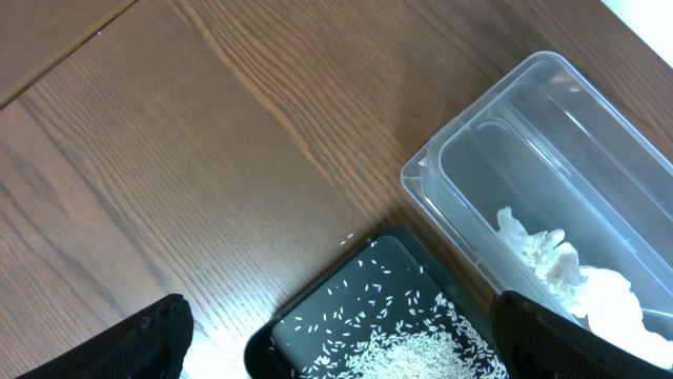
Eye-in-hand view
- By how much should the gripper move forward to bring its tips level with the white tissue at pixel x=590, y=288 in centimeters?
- 15.9 centimeters
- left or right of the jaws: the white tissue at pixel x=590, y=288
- right
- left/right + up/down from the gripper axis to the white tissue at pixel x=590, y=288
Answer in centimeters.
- 22.2 centimeters to the right; 13.6 centimeters down
